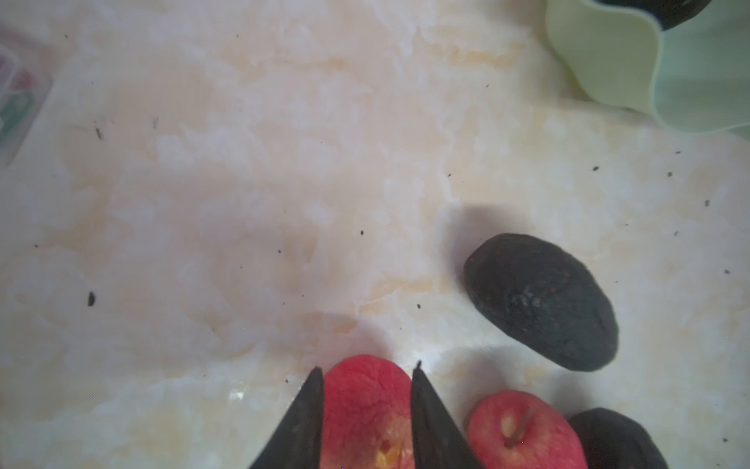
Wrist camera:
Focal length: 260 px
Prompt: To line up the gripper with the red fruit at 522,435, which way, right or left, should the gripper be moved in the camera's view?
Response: right

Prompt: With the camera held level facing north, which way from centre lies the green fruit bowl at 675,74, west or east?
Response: east

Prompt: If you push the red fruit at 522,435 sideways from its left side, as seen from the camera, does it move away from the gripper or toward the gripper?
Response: away from the gripper

